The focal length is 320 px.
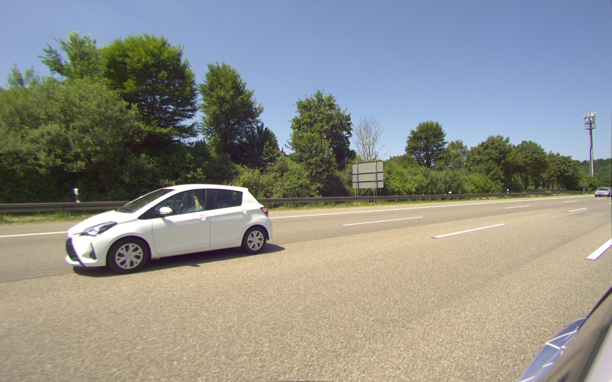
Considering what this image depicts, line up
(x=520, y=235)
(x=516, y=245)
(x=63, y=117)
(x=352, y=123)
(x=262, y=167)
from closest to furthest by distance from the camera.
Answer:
(x=516, y=245)
(x=520, y=235)
(x=63, y=117)
(x=262, y=167)
(x=352, y=123)

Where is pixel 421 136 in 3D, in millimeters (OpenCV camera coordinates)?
(18195, -7467, 48114)

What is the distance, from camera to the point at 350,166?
34.7 meters

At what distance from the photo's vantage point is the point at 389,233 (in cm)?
1017

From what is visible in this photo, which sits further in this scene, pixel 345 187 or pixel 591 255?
pixel 345 187

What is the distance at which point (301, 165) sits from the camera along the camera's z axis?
97.6ft

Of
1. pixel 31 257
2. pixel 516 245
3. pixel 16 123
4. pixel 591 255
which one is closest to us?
pixel 31 257

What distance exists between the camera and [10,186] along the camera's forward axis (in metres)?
16.3

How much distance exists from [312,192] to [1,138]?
20.9 meters

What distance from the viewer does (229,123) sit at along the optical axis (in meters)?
28.1

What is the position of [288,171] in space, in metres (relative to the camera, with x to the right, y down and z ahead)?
(-1.16, -1.40, 28.23)

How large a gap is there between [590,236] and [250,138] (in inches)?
990

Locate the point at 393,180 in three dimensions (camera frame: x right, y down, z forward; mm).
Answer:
(10868, -857, 37697)

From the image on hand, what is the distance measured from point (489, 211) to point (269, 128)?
19.6 m

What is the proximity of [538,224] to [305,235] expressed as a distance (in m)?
9.93

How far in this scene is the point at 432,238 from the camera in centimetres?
904

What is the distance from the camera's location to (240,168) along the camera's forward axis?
26.3 metres

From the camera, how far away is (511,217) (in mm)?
15852

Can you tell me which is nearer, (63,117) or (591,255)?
(591,255)

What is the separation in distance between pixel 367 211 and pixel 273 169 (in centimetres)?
1185

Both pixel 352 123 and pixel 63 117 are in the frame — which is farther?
pixel 352 123

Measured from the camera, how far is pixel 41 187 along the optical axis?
17.1m

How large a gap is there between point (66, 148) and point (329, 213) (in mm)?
15039
